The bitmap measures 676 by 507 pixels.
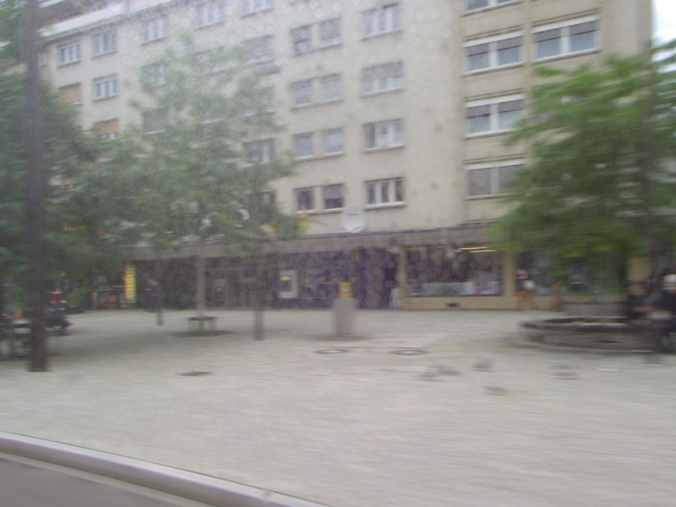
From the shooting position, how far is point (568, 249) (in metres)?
11.8

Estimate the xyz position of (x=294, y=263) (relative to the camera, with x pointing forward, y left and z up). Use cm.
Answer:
(3281, 255, -61)

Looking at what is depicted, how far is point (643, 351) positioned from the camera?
10.7m

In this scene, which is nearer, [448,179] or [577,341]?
[577,341]

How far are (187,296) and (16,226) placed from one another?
68.4 feet

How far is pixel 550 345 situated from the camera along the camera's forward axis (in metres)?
12.5

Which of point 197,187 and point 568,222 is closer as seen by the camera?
point 568,222

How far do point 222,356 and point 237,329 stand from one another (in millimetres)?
6602

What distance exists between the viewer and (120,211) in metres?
13.8

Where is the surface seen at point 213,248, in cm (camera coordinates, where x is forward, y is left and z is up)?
(3122, 692, 23)

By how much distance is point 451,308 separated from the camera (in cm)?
2641

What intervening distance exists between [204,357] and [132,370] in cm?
190

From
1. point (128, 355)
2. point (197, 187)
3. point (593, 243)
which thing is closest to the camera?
point (593, 243)

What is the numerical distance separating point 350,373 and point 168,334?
9957mm

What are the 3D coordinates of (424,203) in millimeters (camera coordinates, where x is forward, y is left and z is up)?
(27233, -4210, 2323)

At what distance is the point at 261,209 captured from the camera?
18.6 meters

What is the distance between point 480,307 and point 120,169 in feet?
59.6

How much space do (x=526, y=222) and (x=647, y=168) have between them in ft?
8.32

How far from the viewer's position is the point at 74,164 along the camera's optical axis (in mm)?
12296

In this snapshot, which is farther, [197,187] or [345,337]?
[197,187]

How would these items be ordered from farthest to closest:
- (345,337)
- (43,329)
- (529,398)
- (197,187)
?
(197,187) → (345,337) → (43,329) → (529,398)

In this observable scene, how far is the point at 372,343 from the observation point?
551 inches

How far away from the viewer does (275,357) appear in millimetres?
12101
